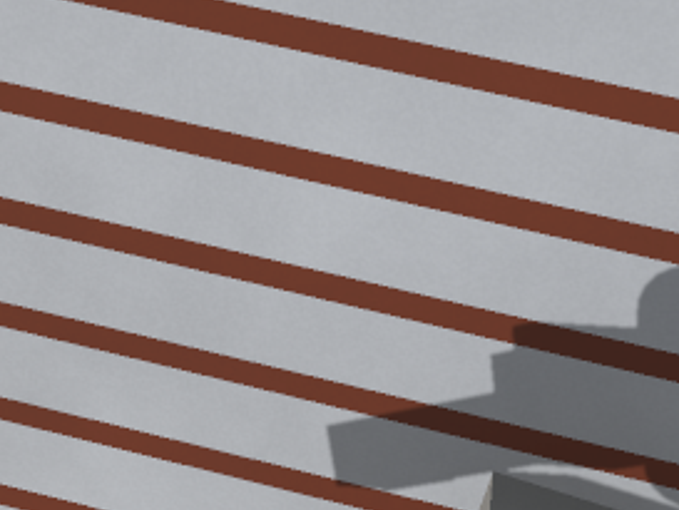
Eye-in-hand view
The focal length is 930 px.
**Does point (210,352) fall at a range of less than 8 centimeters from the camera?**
Nope

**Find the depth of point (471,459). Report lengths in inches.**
6.4 inches

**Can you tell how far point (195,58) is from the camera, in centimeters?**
14.3 centimeters

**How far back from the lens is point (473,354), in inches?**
6.1 inches

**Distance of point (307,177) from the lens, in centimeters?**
14.7 centimeters

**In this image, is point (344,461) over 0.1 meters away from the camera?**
Yep

